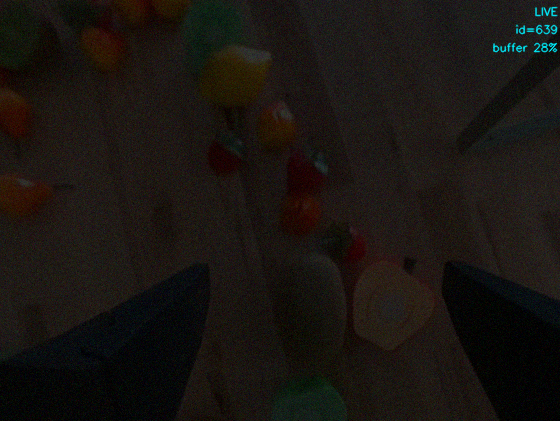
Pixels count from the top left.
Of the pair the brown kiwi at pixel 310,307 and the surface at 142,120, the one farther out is the surface at 142,120.
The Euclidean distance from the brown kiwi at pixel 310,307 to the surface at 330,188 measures 10.3 centimeters.
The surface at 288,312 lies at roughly 24.0 centimeters from the camera.
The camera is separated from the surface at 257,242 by 29.1 centimeters.
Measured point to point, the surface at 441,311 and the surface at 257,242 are 14.9 centimeters apart.
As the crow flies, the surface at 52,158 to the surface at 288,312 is 22.6 centimeters.
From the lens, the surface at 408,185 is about 30.0 centimeters away.
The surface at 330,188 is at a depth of 30.0 centimeters.
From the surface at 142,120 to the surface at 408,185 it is 22.3 centimeters.
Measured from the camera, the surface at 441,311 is 27.8 centimeters away.
